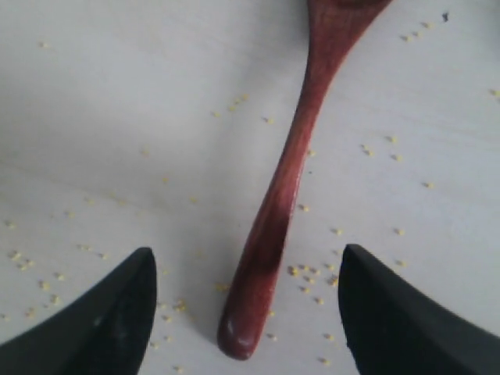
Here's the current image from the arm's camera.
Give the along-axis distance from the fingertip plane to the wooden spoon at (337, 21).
46 millimetres

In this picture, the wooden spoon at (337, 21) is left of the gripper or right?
right

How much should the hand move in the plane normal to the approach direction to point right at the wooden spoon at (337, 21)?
right: 33 millimetres, up: 74 millimetres

